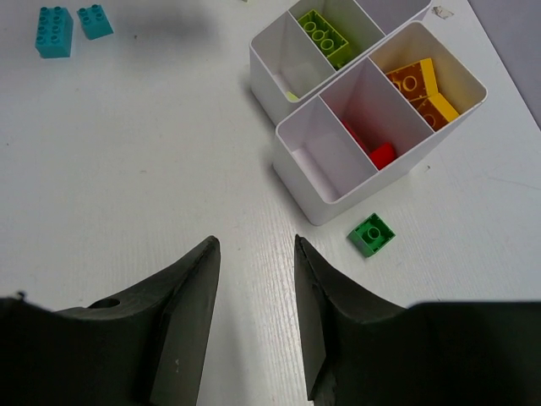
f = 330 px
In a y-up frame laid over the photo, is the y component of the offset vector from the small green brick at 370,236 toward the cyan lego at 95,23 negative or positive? positive
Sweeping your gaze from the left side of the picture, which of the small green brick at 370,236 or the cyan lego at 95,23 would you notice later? the small green brick
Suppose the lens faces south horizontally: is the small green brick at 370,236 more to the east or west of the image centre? west
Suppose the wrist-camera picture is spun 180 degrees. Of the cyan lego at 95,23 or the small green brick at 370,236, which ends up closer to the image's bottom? the cyan lego
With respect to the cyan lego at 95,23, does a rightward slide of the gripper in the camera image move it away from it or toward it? away from it
